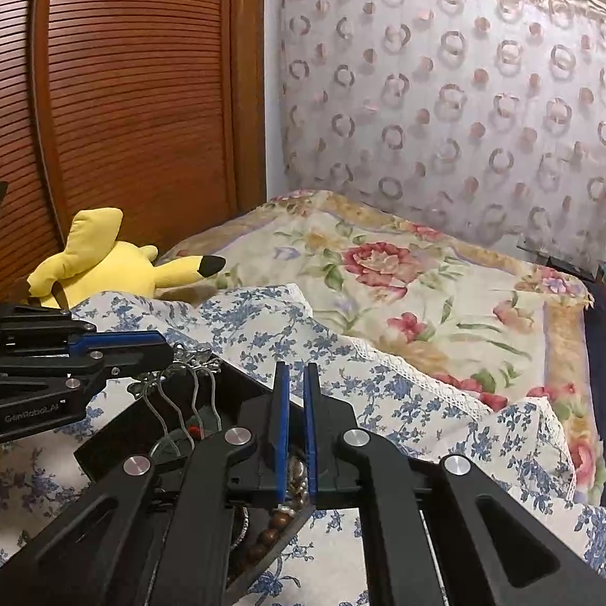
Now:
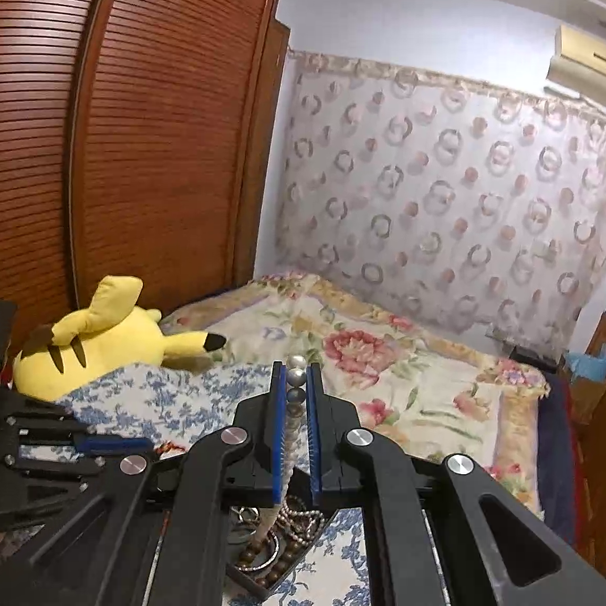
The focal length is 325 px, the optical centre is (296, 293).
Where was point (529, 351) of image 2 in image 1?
[564, 263]
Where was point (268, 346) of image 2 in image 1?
[279, 267]
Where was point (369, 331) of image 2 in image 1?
[392, 241]
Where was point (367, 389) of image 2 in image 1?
[394, 303]
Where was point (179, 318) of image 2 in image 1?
[179, 251]
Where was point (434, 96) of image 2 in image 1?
[429, 0]
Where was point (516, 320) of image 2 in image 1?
[548, 229]
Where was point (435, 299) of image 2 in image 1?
[460, 211]
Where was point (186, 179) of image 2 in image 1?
[168, 107]
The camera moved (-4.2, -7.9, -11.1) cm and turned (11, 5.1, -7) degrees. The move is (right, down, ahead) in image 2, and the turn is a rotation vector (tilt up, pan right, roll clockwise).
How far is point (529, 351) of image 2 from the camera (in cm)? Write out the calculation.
Match in image 1: (564, 263)
Lens distortion: too large to triangulate
Depth: about 163.4 cm
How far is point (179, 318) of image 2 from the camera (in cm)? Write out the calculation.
Match in image 1: (179, 251)
Lens distortion: small
Without the rotation = (179, 251) rotated by (-11, -5.1, 7) degrees = (149, 297)
Shift in x = 149 - 179 = -30 px
Pixels from centre = 149 - 296 = -147 px
Depth = (focal length * move right - pixels from centre * move ahead) / shift = (325 * (-4.2) - (-147) * (-11.1)) / (-30) = (-1365 - 1631.7) / (-30) = -2996.7 / (-30) = 99.9 cm
